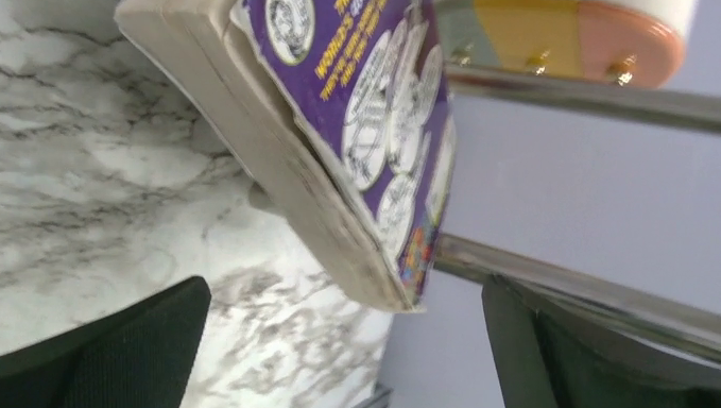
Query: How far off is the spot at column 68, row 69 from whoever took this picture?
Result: 22.1 centimetres.
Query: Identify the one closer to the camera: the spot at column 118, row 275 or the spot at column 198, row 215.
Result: The spot at column 118, row 275.
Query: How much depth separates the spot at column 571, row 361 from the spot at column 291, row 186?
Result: 7.9 centimetres.
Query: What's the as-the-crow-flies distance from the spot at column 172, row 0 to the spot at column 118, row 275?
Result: 20.9 centimetres.
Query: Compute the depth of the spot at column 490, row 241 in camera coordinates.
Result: 66.5 centimetres.
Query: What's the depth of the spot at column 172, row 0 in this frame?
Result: 10.8 centimetres.
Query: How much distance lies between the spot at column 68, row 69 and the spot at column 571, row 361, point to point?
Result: 24.3 centimetres.
